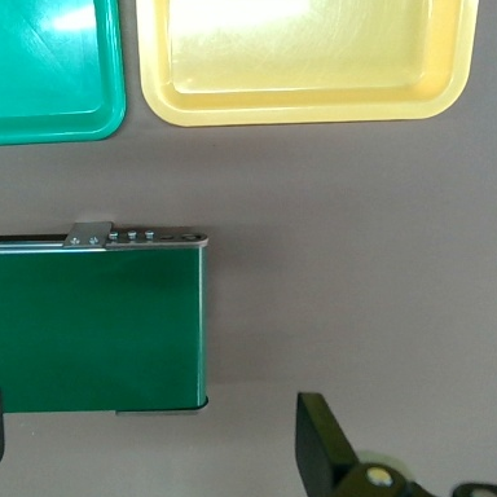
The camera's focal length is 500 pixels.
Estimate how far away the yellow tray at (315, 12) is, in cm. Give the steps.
True size ≈ 26.7 cm
Edge pixels: (137, 18), (475, 18)
Apparent size = 475 - 137 = 338 px
Distance = focal length * true size / apparent size = 500 * 26.7 / 338 = 39.5 cm
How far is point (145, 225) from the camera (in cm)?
46.2
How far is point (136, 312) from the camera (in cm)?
41.4
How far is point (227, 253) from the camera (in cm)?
47.1
